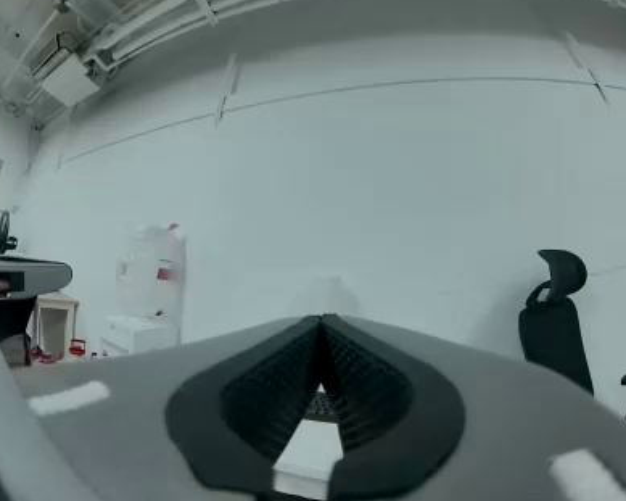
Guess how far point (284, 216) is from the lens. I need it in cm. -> 117.1
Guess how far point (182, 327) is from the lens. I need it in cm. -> 124.4
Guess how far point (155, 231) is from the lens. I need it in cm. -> 113.9
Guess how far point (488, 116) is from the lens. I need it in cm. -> 95.0
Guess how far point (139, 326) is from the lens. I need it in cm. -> 104.4
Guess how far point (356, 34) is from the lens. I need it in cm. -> 126.1
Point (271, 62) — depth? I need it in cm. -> 141.4
